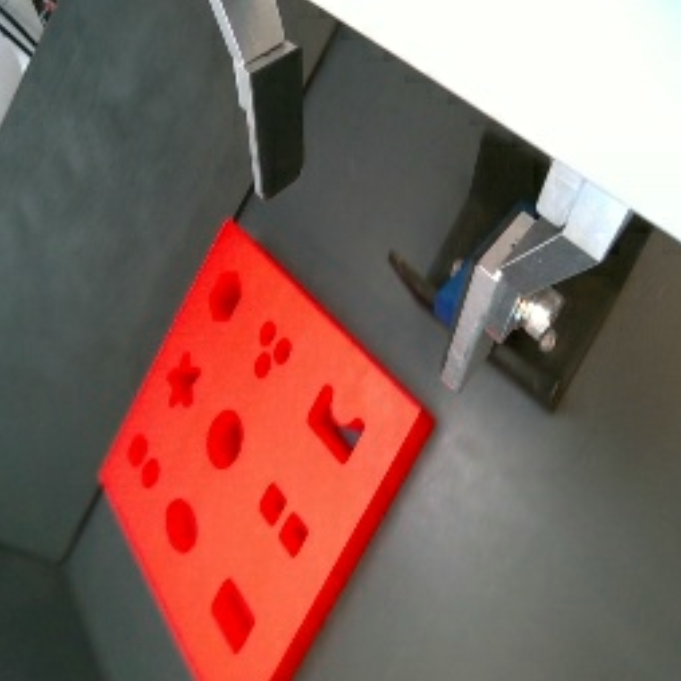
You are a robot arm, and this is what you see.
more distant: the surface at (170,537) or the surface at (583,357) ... the surface at (170,537)
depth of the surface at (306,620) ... 30cm
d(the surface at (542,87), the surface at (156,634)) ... 47cm
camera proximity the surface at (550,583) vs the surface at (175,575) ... the surface at (550,583)
